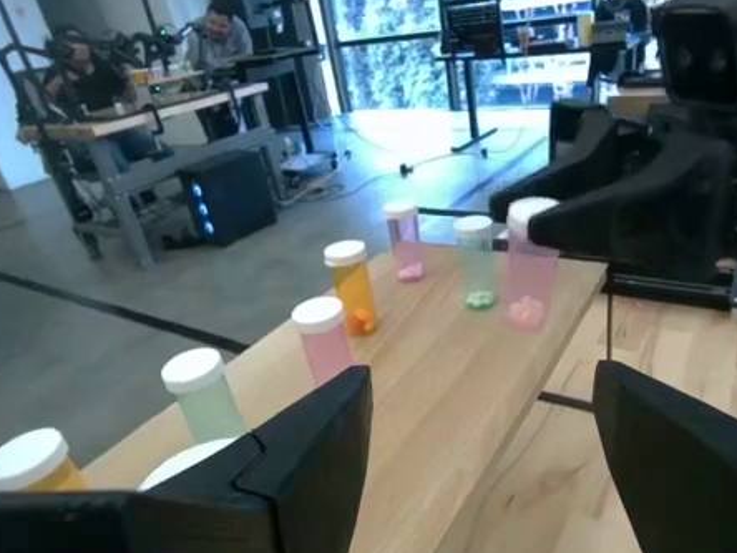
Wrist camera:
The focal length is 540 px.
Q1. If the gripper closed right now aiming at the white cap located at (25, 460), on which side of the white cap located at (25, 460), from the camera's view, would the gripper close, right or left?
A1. right

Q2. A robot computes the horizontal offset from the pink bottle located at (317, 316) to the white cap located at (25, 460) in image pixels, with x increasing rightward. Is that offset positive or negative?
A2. negative

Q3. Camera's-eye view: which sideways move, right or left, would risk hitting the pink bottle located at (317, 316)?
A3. left

